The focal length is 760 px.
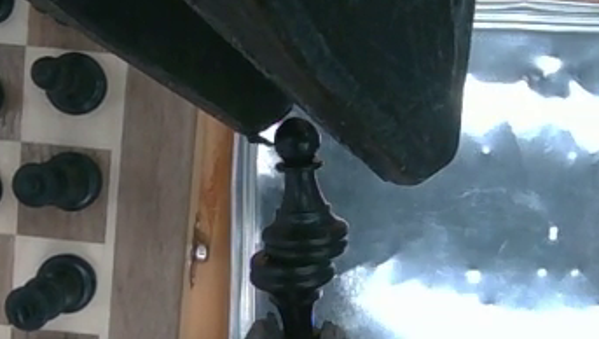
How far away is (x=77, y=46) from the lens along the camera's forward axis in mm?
247

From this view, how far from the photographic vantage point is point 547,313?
0.263 m

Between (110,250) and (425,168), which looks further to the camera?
(110,250)

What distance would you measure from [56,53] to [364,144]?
6.91 inches

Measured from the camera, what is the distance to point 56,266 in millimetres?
240

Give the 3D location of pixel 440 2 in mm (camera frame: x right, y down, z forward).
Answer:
(18, -21, 98)

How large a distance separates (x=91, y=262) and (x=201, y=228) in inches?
1.57

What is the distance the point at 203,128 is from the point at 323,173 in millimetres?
44

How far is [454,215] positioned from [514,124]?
37mm

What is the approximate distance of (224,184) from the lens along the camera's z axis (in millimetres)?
266

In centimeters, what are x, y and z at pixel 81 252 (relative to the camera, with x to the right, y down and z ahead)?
(-7.2, 2.8, 24.8)

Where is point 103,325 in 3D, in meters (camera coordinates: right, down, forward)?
(-0.065, 0.052, 0.249)

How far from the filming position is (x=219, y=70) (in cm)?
12.1

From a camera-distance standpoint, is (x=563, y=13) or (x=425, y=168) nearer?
(x=425, y=168)

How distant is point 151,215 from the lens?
248mm

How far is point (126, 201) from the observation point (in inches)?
9.75

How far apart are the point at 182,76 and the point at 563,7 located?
186mm

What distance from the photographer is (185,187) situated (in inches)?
9.76

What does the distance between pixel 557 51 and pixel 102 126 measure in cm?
15.5

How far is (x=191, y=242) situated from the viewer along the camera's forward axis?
0.254 metres
